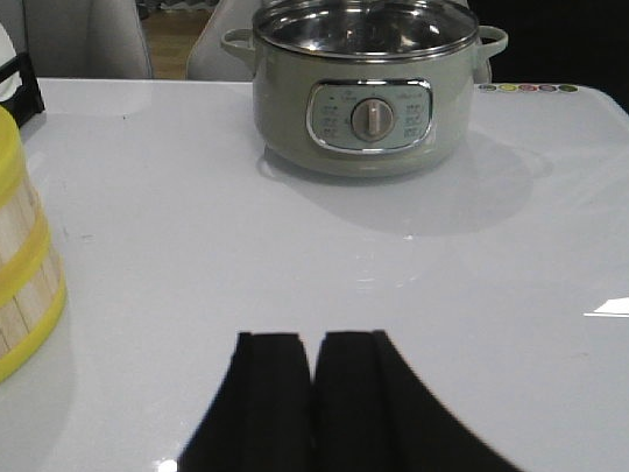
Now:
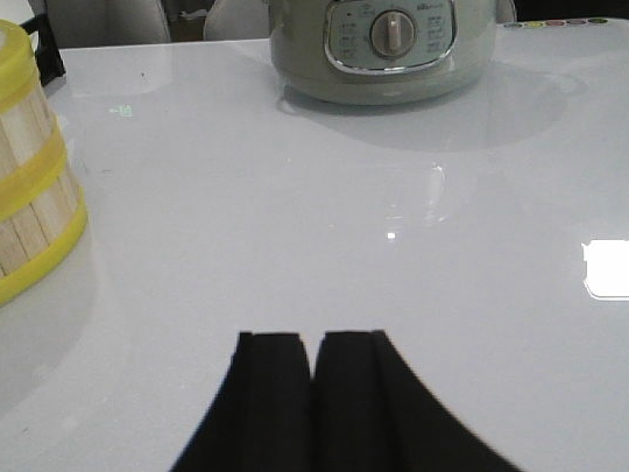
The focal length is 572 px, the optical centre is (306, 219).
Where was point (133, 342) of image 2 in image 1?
[110, 446]
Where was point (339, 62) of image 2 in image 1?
[320, 139]
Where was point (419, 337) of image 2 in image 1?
hidden
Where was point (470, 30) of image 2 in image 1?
[445, 115]
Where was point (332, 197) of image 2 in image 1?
[308, 283]
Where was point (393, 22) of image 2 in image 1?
[373, 109]
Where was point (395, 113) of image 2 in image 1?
[371, 185]
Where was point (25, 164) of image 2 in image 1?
[9, 260]
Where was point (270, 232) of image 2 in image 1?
[247, 321]
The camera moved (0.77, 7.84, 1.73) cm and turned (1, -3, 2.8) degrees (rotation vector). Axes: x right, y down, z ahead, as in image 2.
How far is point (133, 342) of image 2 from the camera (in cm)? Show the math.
Same point in image 1: (110, 446)
Lens distortion: small
Corrected for the turn = (110, 446) rotated by (-1, 3, -2.8) degrees = (153, 462)
Disparity in y = 462 - 342 = 120 px
Pixels from centre = 462 - 219 = 243 px
Depth = (focal length * move down - pixels from centre * move ahead) / disparity = (572 * 7.84 - 243 * 1.73) / 120 = (4484.48 - 420.39) / 120 = 4064.09 / 120 = 33.9 cm
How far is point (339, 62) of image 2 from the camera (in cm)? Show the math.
Same point in image 1: (320, 139)
Lens distortion: small
Corrected for the turn = (320, 139) rotated by (-1, 3, -2.8) degrees = (346, 148)
Disparity in y = 148 - 62 = 86 px
Pixels from centre = 148 - 219 = -71 px
Depth = (focal length * move down - pixels from centre * move ahead) / disparity = (572 * 7.84 - (-71) * 1.73) / 86 = (4484.48 - (-122.83)) / 86 = 4607.31 / 86 = 53.6 cm
